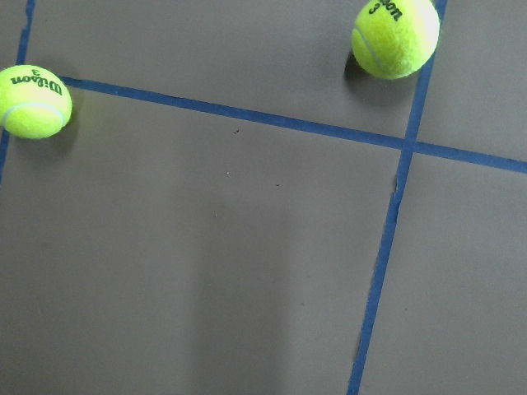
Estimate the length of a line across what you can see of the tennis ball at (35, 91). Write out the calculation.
True size ≈ 6.6 cm
Edge pixels: (35, 66), (35, 138)
Size in pixels = 138 - 66 = 72 px
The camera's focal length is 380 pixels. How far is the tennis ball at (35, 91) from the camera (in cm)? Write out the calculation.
Depth = focal length × true size / size in pixels = 380 × 6.6 / 72 = 34.8 cm
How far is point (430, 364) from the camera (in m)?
0.348
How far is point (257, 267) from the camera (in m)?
0.368
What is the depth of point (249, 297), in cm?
37.0
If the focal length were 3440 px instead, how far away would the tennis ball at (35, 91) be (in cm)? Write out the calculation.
Depth = focal length × true size / size in pixels = 3440 × 6.6 / 72 = 315.3 cm
